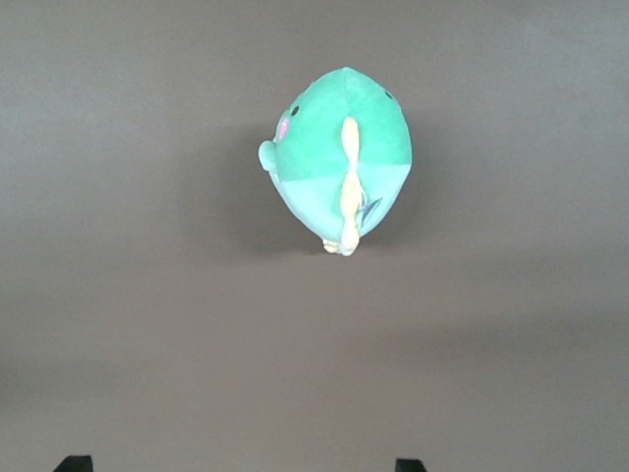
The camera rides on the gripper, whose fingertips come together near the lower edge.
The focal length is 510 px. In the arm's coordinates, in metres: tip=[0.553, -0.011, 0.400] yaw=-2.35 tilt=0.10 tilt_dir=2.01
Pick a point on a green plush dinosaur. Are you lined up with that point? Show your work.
Green plush dinosaur: at (337, 159)
Going straight down, the gripper lands at: (281, 262)
Error right in the image ≈ 0.044 m
Error up in the image ≈ 0.103 m
Image right, in the arm's axes = (cos(yaw), sin(yaw)) = (cos(-2.35), sin(-2.35)) = (-0.703, -0.711)
Image up, in the arm's axes = (-sin(yaw), cos(yaw)) = (0.711, -0.703)
Move = error right × image right + error up × image up = 0.044 × (-0.703, -0.711) + 0.103 × (0.711, -0.703) = (0.042, -0.104) m
Target = tip + move = (0.553, -0.011) + (0.042, -0.104) = (0.595, -0.115) m
Length of the move = √(0.042² + (-0.104)²) = 0.112 m
Lined up (within 0.02 m)? 0.112 ≥ 0.02, so no
